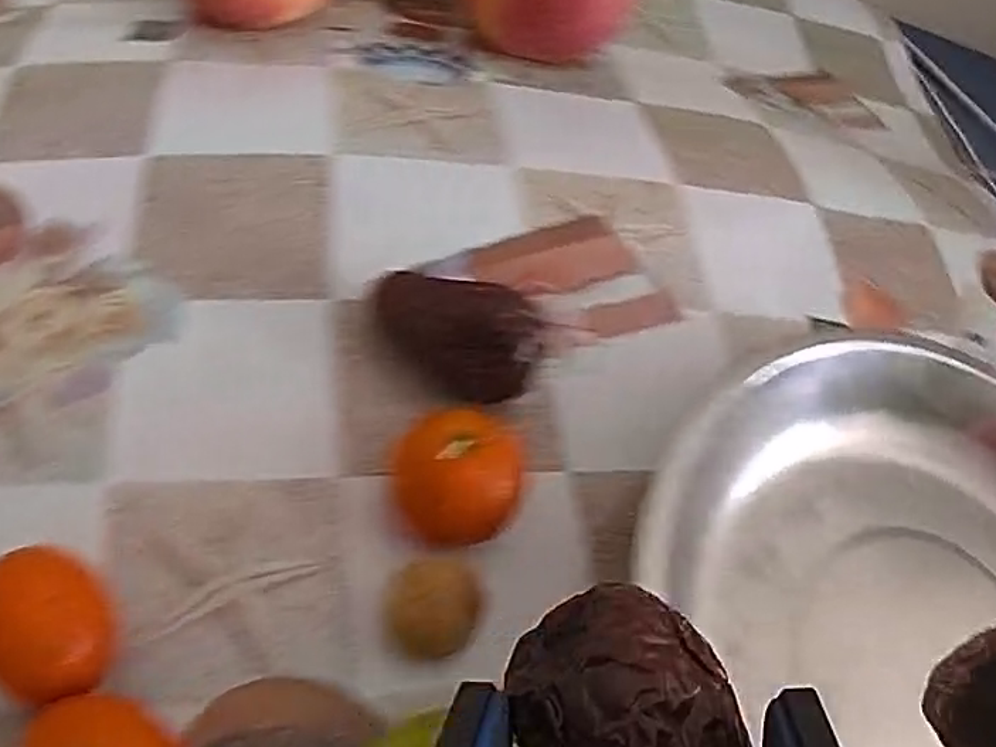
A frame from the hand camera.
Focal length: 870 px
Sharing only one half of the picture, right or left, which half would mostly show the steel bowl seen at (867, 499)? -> right
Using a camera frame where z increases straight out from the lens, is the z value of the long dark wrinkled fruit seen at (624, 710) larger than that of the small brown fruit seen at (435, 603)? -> no
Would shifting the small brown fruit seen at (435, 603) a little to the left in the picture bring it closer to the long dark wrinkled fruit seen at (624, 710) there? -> no
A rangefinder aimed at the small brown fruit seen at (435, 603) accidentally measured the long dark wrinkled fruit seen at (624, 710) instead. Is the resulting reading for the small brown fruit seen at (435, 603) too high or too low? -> too low
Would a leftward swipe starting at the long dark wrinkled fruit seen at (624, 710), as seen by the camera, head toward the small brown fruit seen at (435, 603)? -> yes
